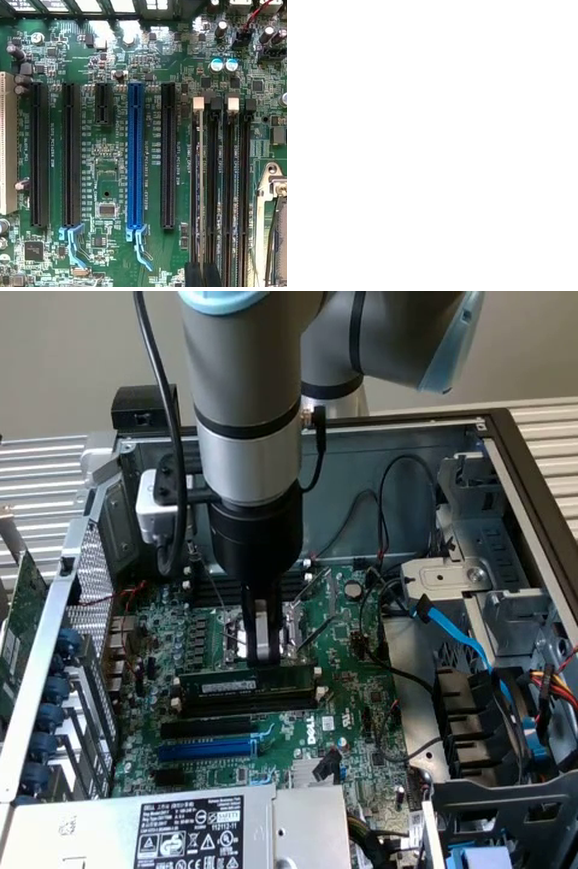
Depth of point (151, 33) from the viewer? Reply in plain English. Approximately 20.0 centimeters.
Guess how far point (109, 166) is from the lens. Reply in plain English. 20.1 centimeters or so.
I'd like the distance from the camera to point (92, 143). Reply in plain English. Depth: 20.2 centimeters.
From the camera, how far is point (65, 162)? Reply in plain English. About 20.0 centimeters.
